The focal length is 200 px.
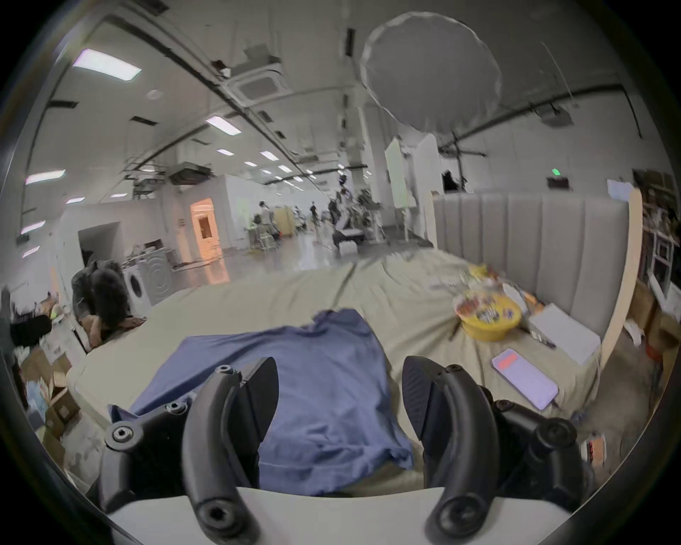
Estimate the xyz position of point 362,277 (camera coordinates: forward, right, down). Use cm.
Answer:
(92.7, 10.2, 2.4)

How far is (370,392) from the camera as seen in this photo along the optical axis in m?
0.31

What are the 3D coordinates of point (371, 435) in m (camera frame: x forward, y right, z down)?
(0.235, 0.047, 0.242)

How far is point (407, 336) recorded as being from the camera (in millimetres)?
478

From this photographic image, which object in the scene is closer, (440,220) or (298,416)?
(298,416)

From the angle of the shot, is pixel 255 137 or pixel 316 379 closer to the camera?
pixel 316 379

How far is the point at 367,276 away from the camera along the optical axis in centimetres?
93.8

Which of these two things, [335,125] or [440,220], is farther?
[335,125]

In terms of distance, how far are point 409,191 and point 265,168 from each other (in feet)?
19.23

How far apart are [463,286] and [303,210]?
289.81 inches

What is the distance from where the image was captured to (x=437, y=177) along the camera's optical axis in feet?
8.05

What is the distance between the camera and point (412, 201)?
11.865 ft

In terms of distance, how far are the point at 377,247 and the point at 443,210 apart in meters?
2.80

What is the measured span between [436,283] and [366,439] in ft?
2.07

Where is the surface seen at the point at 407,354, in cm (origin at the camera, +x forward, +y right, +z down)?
(41.7, 15.2, 18.5)

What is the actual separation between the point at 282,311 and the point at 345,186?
12.612 ft

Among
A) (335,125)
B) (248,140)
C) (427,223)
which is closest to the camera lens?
(427,223)

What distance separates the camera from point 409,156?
3.54 m

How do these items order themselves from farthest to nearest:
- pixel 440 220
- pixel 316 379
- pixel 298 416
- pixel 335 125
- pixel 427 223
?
pixel 335 125
pixel 427 223
pixel 440 220
pixel 316 379
pixel 298 416

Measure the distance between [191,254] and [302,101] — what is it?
22.899ft

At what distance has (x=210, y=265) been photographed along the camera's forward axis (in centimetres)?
511.7

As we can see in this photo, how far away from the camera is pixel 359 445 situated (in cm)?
23.0

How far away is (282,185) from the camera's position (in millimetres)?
7087
